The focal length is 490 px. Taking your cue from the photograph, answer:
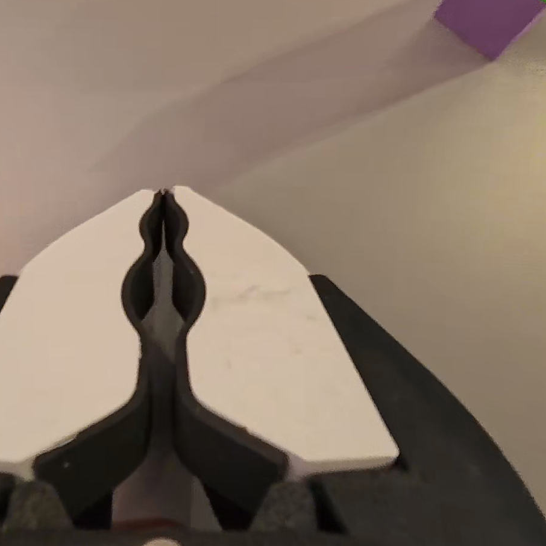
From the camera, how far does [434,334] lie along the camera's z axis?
6.15 inches

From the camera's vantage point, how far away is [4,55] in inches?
5.72

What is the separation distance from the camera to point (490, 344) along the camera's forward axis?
0.158 m

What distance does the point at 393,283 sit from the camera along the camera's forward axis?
0.513 ft

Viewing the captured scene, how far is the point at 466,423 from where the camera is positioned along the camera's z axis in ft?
0.253
